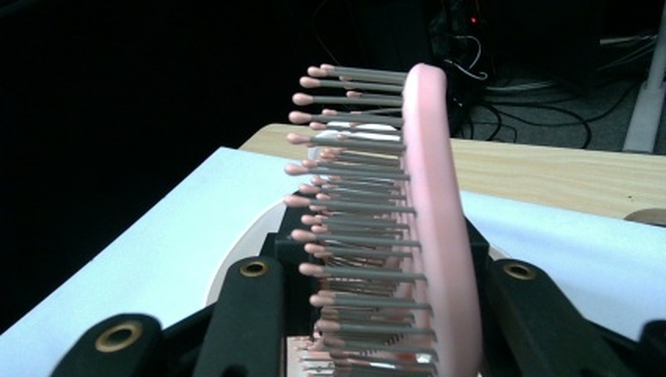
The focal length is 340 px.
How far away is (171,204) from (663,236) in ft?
1.68

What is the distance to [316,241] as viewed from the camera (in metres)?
0.08

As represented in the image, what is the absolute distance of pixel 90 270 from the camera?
0.44 metres

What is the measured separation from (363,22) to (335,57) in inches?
6.75

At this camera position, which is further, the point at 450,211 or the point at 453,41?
the point at 453,41

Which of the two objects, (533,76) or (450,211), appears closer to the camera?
(450,211)

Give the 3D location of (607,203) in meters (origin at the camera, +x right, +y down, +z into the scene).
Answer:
(0.216, 0.012, 0.267)

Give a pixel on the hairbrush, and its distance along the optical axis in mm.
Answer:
(435, 236), 62 mm

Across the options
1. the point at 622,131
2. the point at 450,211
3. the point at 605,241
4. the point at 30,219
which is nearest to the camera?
the point at 450,211

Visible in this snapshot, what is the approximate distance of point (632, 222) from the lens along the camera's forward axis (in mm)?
229

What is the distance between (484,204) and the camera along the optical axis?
28.3cm

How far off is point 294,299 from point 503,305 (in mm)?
44

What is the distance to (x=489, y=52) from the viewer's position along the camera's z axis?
1.40 meters

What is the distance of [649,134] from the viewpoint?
1042 mm

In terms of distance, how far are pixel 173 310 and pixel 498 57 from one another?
1647mm

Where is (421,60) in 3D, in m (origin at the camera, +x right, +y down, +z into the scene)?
(0.308, -0.440, 1.174)

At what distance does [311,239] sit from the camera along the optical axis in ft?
0.25

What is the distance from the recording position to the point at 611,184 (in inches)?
10.90
